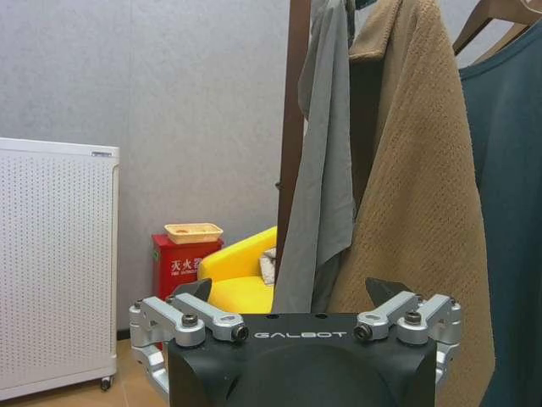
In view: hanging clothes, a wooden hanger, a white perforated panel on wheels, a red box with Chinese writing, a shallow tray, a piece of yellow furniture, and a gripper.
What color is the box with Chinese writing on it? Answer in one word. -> Red
what depth is point [134, 370] at -> 1.61 meters
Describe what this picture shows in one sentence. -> A black and silver robot gripper faces hanging clothes in gray, tan and dark teal, with a white perforated panel on wheels to the left and a yellow seat and a red box against a gray wall behind.
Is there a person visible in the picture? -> No, nobody is visible.
